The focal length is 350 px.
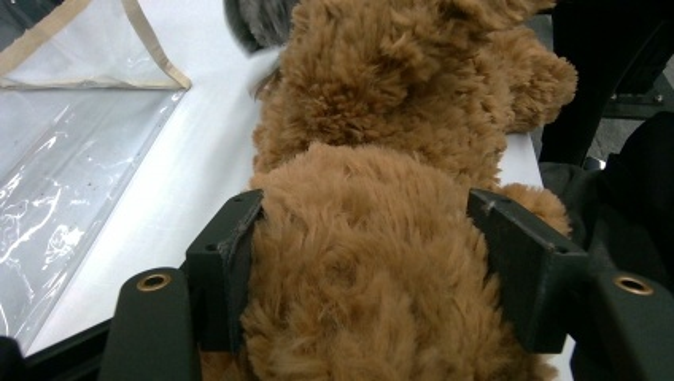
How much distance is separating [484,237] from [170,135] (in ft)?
0.877

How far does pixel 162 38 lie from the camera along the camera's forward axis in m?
0.376

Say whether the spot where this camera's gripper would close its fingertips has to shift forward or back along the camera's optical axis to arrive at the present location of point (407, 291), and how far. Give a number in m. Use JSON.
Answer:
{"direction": "back", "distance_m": 0.034}

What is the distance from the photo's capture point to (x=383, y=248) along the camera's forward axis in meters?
0.085

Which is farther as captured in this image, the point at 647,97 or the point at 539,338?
the point at 647,97

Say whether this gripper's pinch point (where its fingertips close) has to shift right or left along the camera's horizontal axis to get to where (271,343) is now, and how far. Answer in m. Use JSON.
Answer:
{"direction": "left", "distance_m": 0.024}

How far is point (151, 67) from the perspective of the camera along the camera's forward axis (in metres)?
0.316

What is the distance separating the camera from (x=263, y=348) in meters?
0.075

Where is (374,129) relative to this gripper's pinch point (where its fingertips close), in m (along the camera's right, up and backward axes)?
(0.006, 0.033, -0.033)

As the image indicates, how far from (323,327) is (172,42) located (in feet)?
1.286

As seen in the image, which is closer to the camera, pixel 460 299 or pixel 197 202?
pixel 460 299

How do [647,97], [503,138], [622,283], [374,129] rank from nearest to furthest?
[622,283], [374,129], [503,138], [647,97]

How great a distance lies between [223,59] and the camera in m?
0.343

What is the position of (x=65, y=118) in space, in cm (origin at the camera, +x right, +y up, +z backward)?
(-24.3, 6.5, -30.6)

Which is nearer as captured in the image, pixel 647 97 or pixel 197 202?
pixel 197 202

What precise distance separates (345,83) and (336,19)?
0.081 ft

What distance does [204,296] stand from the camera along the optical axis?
69mm

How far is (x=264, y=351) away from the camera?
75 millimetres

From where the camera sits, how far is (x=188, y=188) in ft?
0.822

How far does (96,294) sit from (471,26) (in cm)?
24.8

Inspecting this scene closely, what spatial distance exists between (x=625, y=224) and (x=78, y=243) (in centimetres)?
40.4

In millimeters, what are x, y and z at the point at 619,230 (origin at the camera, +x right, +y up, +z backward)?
(224, -32, -272)

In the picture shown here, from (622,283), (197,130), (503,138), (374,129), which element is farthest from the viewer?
(197,130)

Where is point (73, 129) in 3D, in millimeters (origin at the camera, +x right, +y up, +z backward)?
(-229, 53, -297)

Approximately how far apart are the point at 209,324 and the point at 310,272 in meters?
0.025

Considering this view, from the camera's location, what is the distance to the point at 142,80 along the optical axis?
0.319 metres

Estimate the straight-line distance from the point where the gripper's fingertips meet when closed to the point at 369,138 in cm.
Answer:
4.6
